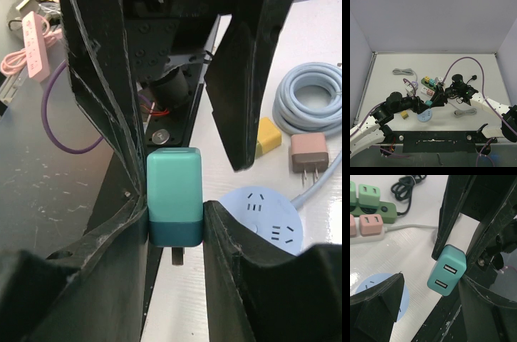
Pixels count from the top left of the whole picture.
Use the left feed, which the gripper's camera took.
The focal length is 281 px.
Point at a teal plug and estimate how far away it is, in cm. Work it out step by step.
Position in the image: (174, 191)
Opposite edges: (147, 198), (201, 198)
Size in the image = 201 - 147 = 54 px
Actual size ≈ 2.5 cm
Distance from the camera = focal length * actual size / size in the image = 281 * 2.5 / 54 = 13.0 cm
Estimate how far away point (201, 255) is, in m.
0.342
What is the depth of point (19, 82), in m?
0.732
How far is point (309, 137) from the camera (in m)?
0.345
